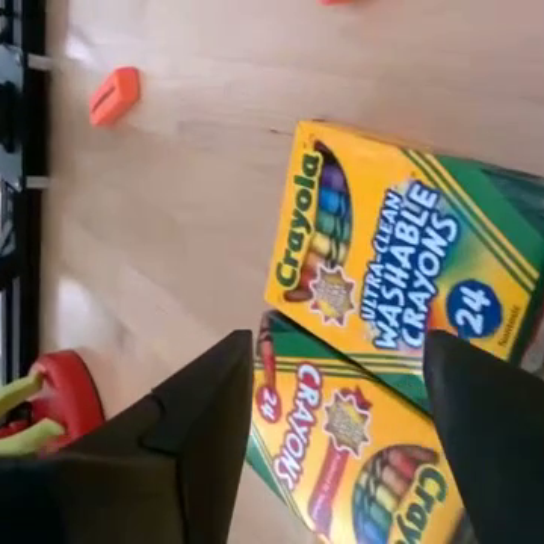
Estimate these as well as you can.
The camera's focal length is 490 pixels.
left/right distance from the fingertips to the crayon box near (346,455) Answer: Right by 0.6cm
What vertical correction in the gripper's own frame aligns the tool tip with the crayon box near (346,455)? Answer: Down by 6.3cm
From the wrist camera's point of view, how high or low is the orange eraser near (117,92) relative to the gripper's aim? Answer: Up by 5.1cm
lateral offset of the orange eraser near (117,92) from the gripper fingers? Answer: Left by 12.9cm
